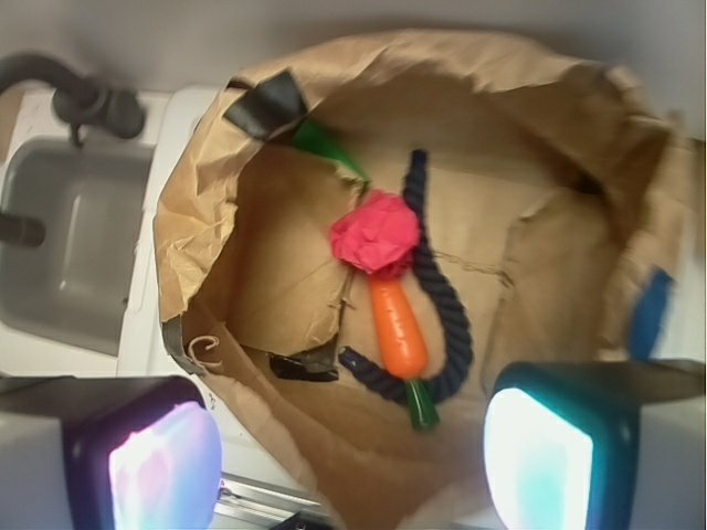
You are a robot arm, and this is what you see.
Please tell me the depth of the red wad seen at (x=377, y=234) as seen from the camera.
197 mm.
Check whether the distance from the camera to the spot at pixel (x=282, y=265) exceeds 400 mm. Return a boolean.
False
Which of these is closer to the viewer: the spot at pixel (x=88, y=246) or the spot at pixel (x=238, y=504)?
The spot at pixel (x=238, y=504).
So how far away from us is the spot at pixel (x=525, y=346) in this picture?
238 mm.
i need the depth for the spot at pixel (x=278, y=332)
254 mm.
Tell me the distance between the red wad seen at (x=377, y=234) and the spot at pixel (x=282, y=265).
89 mm.
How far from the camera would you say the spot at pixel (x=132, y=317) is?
273 mm.
